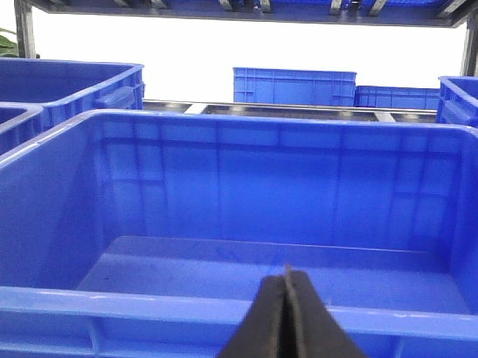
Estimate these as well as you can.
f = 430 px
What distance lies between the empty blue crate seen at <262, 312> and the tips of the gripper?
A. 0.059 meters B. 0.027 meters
B. 0.027 meters
